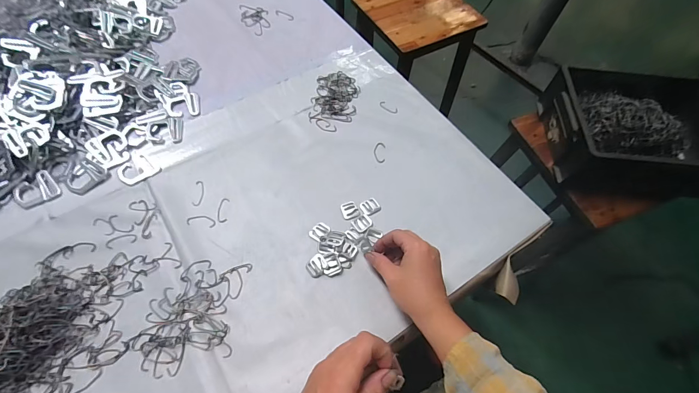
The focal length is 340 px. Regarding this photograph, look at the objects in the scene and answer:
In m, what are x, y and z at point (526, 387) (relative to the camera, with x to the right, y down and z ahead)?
(0.155, 0.167, 0.294)

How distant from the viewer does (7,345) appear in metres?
0.36

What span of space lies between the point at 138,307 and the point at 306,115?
362mm

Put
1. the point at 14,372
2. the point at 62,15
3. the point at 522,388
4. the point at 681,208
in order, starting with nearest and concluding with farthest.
the point at 522,388 → the point at 14,372 → the point at 62,15 → the point at 681,208

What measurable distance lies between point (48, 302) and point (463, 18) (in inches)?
42.20

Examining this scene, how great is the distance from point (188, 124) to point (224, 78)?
4.38 inches

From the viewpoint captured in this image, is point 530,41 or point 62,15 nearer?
point 62,15

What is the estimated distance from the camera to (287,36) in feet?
2.15

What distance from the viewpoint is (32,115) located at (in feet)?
1.62

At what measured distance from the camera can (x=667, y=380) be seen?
1.11 meters

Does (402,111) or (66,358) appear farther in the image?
(402,111)

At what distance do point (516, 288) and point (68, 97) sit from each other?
0.71 meters

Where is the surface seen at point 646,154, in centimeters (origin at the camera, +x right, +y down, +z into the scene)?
(56.5, -7.9, 64.0)

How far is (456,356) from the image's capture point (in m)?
0.32

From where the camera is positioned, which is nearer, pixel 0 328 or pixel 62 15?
pixel 0 328

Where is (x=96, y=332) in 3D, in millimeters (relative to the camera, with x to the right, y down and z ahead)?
(-294, 159, 392)

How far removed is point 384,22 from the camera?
951 millimetres

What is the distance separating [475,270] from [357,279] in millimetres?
154

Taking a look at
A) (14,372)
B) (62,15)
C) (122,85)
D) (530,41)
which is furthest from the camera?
(530,41)

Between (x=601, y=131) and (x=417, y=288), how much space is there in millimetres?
584

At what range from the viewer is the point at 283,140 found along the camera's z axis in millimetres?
537

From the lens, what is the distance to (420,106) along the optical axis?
1.903 ft

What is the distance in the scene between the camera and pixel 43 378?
14.34 inches
